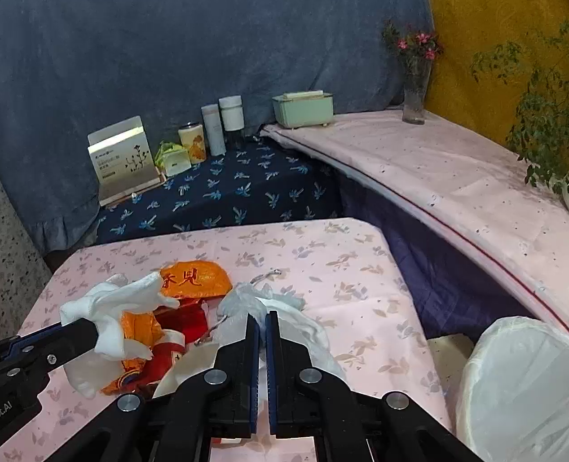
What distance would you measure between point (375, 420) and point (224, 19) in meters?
1.06

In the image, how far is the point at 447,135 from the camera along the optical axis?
84.4cm

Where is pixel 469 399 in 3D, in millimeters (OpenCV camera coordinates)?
(190, 161, 194)

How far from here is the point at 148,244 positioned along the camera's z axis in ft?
1.64

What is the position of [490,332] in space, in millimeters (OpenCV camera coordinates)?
(255, 115, 254)

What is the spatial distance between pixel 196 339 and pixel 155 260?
0.20m

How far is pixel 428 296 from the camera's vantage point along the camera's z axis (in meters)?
0.69

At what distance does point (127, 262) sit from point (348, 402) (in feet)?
1.64

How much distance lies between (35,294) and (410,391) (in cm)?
96.9

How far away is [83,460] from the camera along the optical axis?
35mm

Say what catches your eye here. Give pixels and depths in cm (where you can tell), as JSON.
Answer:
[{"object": "thin white sheet", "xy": [284, 310]}, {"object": "red packet", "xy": [183, 324], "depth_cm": 31.8}]

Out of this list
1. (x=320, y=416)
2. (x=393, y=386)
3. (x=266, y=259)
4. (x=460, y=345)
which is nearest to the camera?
(x=320, y=416)

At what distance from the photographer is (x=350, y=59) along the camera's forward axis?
95.9cm

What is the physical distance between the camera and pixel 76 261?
1.601ft

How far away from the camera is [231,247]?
1.510 ft

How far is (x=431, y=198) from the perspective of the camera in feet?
1.51

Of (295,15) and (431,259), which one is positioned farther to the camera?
(295,15)
